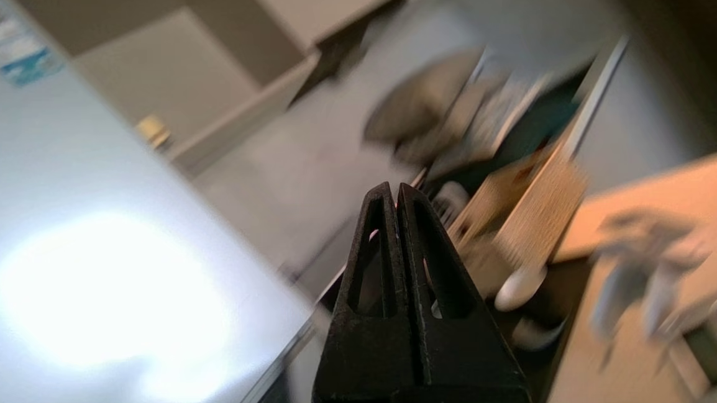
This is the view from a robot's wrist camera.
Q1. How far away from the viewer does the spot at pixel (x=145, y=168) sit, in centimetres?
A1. Around 62 cm.

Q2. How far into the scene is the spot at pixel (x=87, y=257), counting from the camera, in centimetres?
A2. Around 55 cm.

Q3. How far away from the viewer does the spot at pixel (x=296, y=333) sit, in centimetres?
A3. Around 64 cm.

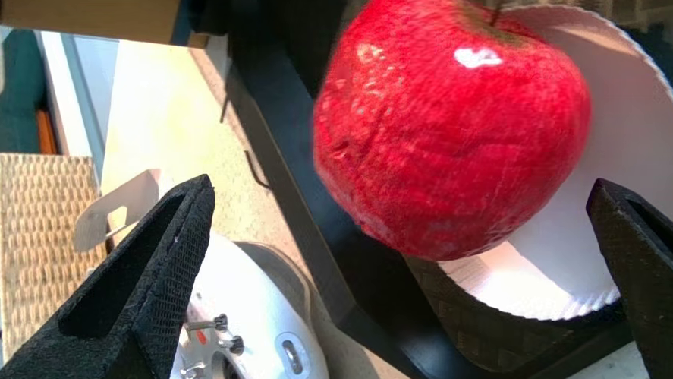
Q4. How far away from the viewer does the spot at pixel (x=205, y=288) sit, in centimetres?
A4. Around 30 cm.

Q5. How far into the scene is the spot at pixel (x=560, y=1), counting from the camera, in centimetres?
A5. Around 16 cm.

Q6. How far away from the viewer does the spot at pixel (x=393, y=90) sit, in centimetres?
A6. Around 12 cm.

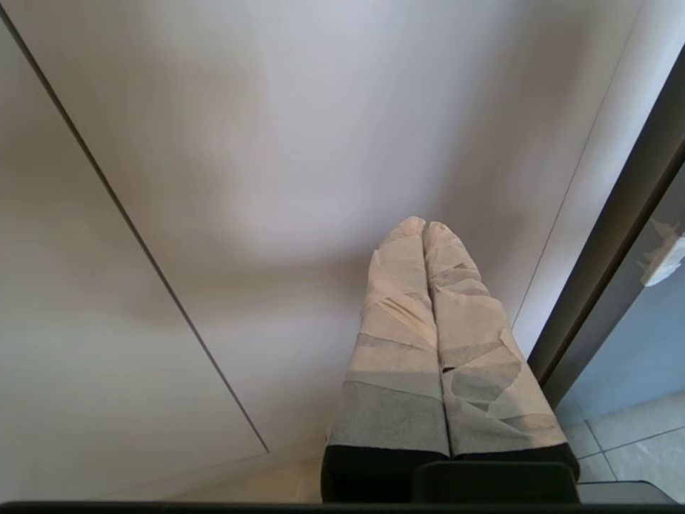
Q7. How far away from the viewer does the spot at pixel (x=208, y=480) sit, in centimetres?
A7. Around 87 cm.

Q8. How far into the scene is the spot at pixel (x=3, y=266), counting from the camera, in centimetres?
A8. Around 38 cm.

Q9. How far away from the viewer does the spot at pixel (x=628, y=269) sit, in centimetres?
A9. Around 58 cm.

